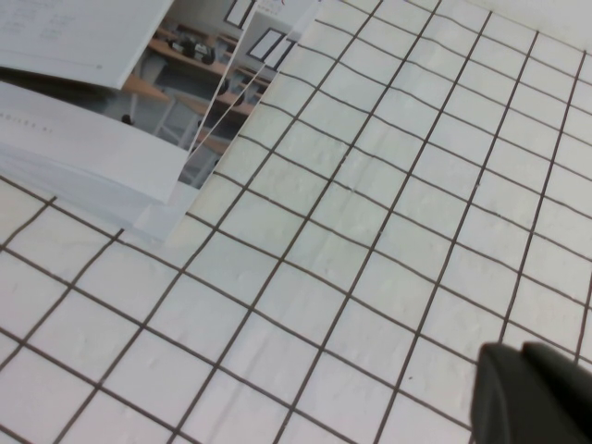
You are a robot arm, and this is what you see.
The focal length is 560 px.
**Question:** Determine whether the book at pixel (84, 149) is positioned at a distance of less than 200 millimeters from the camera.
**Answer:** No

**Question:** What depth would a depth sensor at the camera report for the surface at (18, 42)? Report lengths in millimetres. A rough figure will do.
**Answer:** Around 379 millimeters.

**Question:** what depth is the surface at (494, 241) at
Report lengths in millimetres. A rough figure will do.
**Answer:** It's 394 millimeters away.

